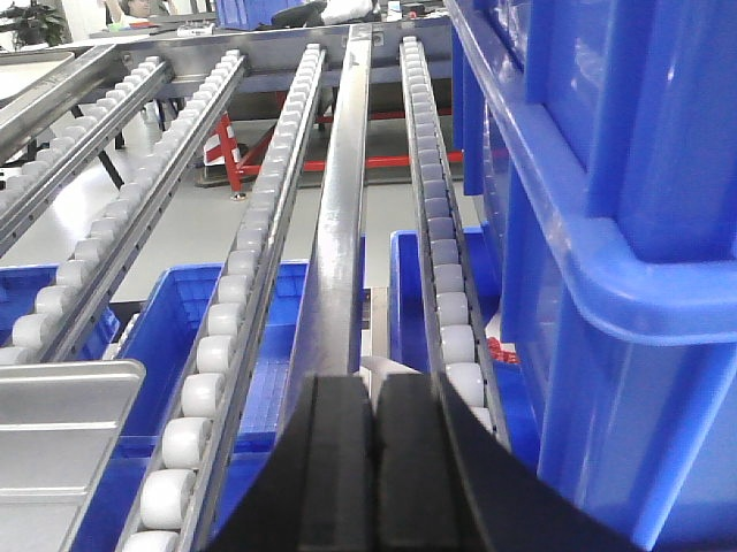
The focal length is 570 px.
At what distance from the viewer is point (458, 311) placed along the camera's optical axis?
0.418 meters

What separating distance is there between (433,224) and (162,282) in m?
0.691

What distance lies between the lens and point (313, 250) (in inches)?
18.80

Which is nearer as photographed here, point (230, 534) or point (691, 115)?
point (230, 534)

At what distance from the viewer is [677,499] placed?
0.784 ft

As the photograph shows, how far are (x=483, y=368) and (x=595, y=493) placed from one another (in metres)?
0.144

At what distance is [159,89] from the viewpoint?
1040 mm

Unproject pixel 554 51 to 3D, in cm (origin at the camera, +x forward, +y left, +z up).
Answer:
(23.9, -7.9, 8.7)

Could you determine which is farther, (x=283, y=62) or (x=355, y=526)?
(x=283, y=62)

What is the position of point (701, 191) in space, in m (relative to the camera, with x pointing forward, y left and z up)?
(0.155, -0.091, 0.018)

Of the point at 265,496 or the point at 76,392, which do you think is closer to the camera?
the point at 265,496

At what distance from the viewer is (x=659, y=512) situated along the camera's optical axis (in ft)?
0.724

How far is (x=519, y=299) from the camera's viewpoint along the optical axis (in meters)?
0.344

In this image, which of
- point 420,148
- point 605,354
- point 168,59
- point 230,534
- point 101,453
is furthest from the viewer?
point 168,59

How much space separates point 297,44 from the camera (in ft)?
3.378

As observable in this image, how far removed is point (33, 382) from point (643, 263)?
349 mm

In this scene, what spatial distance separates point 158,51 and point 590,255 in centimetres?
95.2

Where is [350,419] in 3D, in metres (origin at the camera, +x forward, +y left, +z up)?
(0.097, 0.002, -0.027)

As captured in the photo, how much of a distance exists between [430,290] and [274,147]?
25.4cm

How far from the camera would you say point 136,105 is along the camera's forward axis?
931mm

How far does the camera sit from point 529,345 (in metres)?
0.340

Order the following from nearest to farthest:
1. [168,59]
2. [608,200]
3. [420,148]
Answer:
[608,200] → [420,148] → [168,59]
